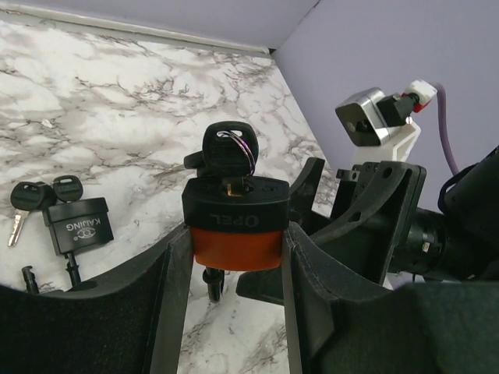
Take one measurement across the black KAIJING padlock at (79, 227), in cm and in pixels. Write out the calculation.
Actual span ≈ 4.5 cm
Opposite edges: (73, 202), (84, 247)
Span in pixels = √((84 − 73)² + (247 − 202)²) = 46 px
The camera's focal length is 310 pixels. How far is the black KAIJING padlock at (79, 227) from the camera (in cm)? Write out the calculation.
Depth = focal length × actual span / span in pixels = 310 × 4.5 / 46 = 30.3 cm
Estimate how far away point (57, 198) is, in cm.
30.5
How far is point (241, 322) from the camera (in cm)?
39.5
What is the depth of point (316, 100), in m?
0.722
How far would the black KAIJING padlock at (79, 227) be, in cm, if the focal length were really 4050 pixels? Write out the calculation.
Depth = focal length × actual span / span in pixels = 4050 × 4.5 / 46 = 396.2 cm
